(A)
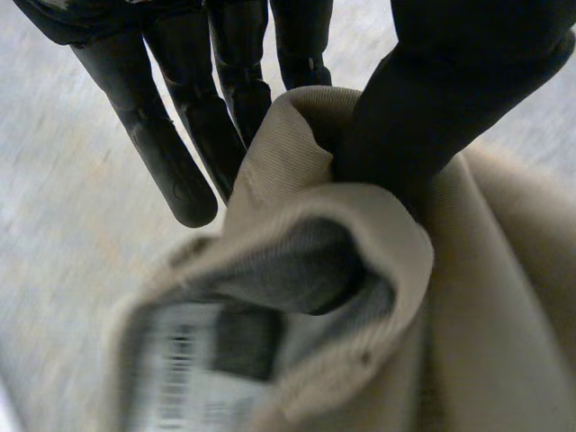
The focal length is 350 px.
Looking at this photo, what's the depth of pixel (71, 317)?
about 0.601 m
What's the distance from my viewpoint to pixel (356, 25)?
about 0.661 m
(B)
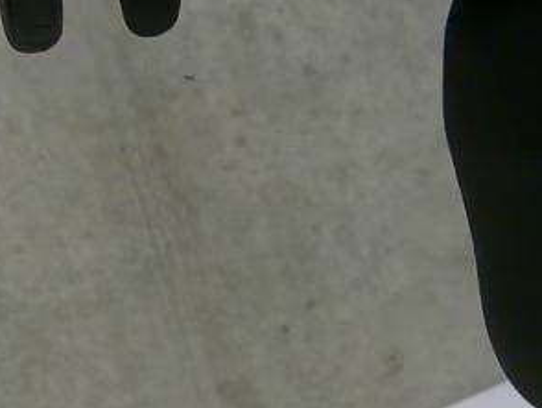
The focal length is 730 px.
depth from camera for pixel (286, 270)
about 0.762 m
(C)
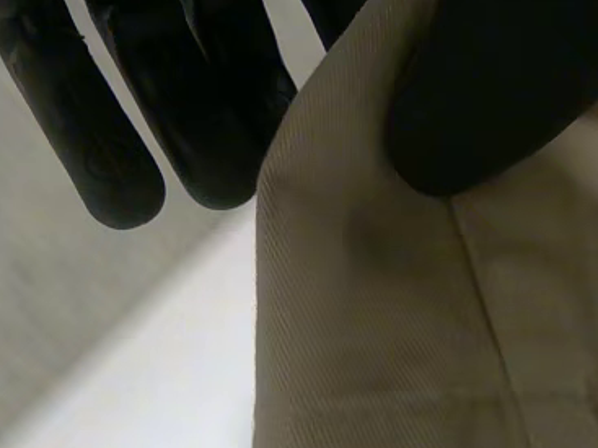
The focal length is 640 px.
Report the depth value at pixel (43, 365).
about 0.551 m
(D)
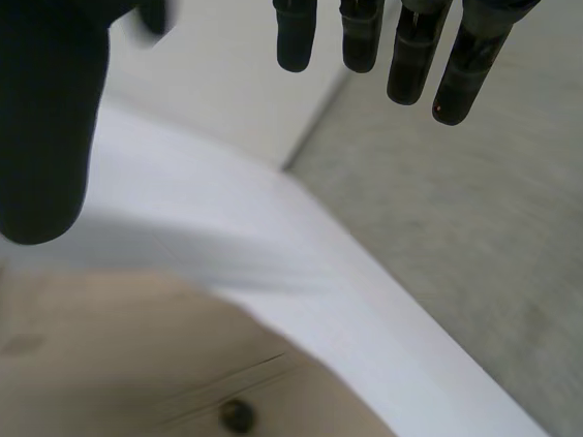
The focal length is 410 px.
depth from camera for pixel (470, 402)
about 0.498 m
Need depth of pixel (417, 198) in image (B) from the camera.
about 0.827 m
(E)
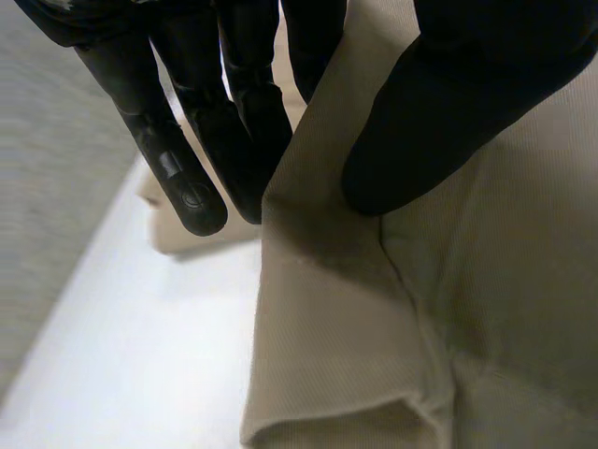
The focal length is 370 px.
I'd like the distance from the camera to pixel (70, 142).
about 0.620 m
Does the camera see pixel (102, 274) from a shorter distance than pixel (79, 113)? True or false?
true
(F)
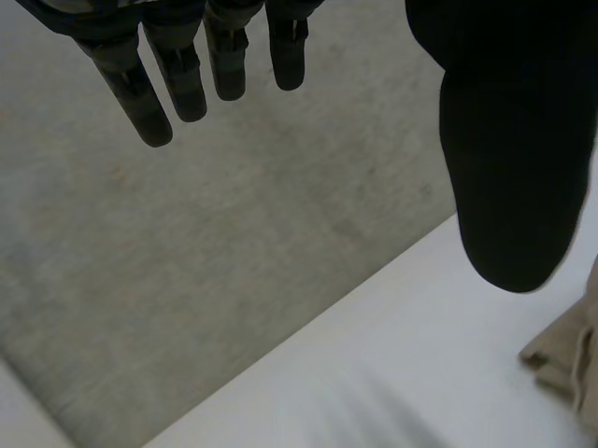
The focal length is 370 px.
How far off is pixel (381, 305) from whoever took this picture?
about 0.567 m
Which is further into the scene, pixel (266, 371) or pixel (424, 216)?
pixel (424, 216)
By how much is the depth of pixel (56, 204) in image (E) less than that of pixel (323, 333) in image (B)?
0.156 m
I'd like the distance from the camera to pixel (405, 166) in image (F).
about 0.716 m
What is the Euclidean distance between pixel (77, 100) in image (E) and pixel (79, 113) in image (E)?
about 0.021 m
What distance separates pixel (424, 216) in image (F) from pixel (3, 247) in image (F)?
about 0.743 m
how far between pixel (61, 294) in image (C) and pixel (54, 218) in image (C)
about 0.066 m
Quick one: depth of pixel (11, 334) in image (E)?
about 0.609 m
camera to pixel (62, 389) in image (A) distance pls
about 0.583 m
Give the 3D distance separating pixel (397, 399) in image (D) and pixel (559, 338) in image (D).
about 0.293 m
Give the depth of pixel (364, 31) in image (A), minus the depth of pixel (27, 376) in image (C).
0.112 m
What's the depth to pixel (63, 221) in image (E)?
about 0.631 m
